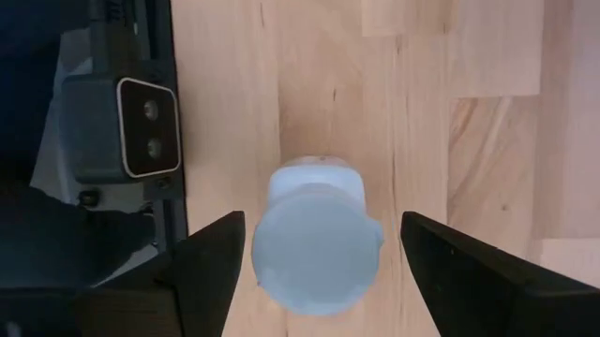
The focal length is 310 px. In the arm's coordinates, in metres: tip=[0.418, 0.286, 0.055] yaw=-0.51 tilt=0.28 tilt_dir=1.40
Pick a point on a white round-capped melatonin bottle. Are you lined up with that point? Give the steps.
White round-capped melatonin bottle: at (315, 245)
Going straight down, the gripper lands at: (327, 221)
Error right in the image ≈ -0.003 m
Error up in the image ≈ -0.002 m
Image right, in the arm's axes = (cos(yaw), sin(yaw)) = (cos(-0.51), sin(-0.51)) = (0.873, -0.488)
Image up, in the arm's axes = (-sin(yaw), cos(yaw)) = (0.488, 0.873)
Move = error right · image right + error up · image up = -0.003 · (0.873, -0.488) + (-0.002) · (0.488, 0.873) = (-0.004, 0.000) m
Target = tip + move = (0.418, 0.286) + (-0.004, 0.000) = (0.414, 0.286) m
Length of the move = √((-0.004)² + 0.000²) = 0.004 m
Lined up (within 0.02 m)? 0.004 < 0.02, so yes
